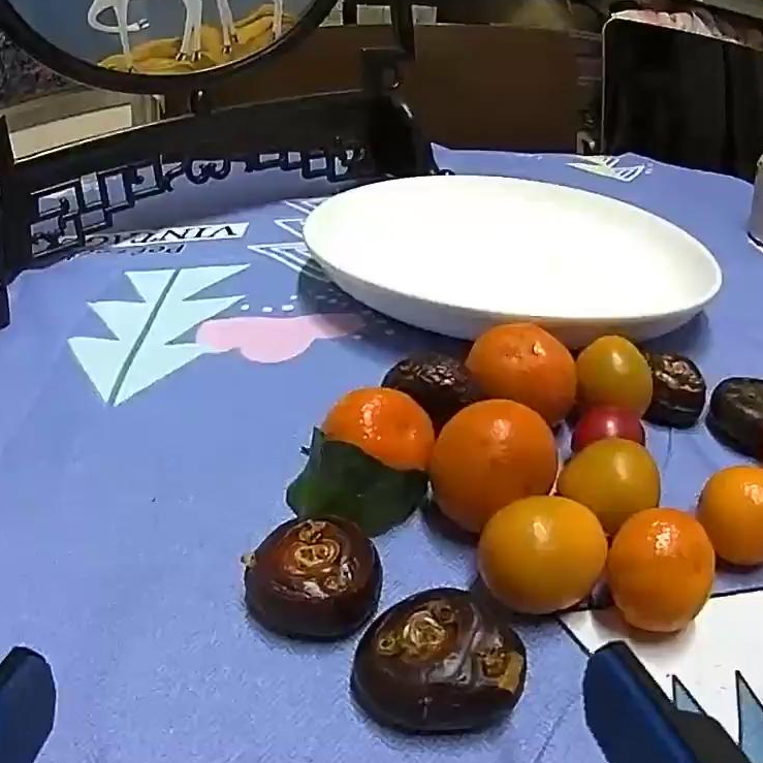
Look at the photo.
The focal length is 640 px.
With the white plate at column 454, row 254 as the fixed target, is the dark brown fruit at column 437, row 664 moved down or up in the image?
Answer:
up
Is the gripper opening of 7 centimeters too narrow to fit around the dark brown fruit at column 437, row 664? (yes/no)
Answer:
No.
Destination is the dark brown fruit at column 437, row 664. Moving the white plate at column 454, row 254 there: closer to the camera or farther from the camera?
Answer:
closer
